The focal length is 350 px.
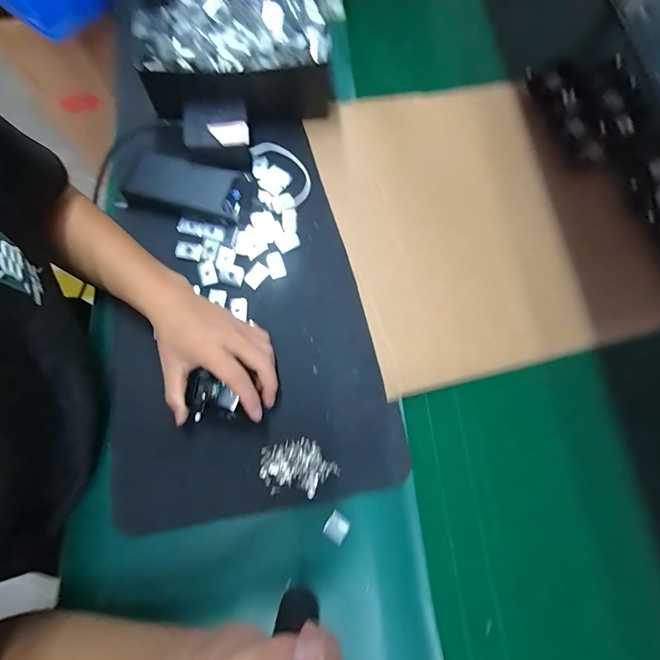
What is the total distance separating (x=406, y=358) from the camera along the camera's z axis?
0.401 metres

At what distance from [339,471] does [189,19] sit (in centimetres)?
57.7

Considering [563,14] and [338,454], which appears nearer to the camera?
[338,454]

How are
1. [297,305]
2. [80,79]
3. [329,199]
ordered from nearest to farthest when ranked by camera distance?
[297,305] < [329,199] < [80,79]

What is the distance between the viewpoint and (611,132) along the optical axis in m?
0.507

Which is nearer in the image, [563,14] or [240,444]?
[240,444]

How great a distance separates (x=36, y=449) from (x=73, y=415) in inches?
1.83

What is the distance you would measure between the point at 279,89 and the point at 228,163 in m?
0.121

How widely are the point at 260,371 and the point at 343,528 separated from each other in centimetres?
17.7

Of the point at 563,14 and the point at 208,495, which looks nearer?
the point at 208,495

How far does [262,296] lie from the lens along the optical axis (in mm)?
422

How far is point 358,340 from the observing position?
1.339 feet

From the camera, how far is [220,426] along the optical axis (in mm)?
371

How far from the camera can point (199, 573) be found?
0.330 meters

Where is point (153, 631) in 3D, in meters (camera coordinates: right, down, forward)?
(-0.136, 0.233, 0.274)

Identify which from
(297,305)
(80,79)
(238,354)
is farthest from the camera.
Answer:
(80,79)

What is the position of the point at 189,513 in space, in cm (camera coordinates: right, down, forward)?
(-14.0, 18.2, 35.2)

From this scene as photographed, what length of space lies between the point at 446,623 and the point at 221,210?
0.500 meters

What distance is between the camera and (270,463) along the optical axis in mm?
362

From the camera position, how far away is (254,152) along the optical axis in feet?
1.573

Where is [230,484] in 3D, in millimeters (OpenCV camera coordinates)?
(-101, 157, 362)

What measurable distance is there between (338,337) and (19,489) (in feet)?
0.993

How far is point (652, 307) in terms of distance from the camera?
44.9 centimetres
